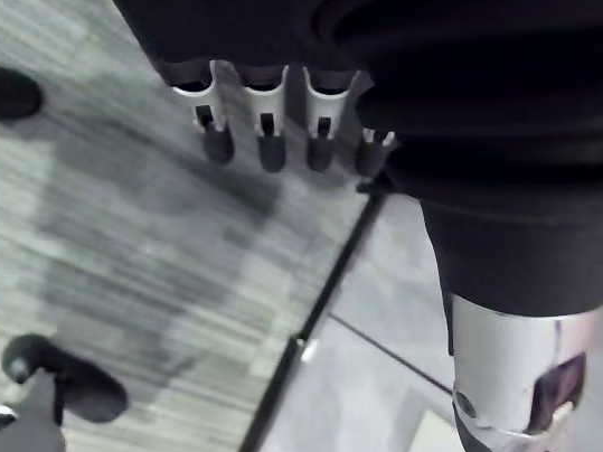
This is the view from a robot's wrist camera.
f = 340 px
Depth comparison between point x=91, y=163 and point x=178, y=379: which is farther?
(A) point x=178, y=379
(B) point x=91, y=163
A

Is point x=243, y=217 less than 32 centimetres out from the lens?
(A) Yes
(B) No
B

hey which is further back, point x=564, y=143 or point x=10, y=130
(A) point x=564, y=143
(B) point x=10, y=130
B

